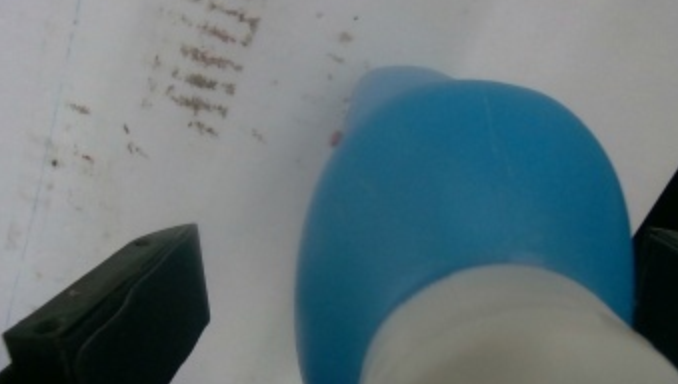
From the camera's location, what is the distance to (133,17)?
8.28 inches

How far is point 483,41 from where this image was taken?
20.4cm

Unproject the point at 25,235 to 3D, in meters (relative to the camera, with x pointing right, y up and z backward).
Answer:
(-0.165, -0.023, -0.241)

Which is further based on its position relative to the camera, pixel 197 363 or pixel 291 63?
pixel 197 363

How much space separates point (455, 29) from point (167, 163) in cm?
15.6

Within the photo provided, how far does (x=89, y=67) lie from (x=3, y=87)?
0.142 feet

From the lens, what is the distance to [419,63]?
0.208 m

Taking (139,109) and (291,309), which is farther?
(291,309)

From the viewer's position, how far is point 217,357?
0.255 m

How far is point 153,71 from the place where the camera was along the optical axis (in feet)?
0.709

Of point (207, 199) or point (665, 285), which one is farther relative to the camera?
point (207, 199)

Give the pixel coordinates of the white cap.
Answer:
(529, 367)

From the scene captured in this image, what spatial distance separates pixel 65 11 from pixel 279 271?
0.159 meters

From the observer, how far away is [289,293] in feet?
0.797

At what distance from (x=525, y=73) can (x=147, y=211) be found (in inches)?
8.03

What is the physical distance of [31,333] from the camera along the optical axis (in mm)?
59

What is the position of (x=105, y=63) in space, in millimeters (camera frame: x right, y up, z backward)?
(-110, 61, -216)

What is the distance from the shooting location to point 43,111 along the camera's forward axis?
22.4cm
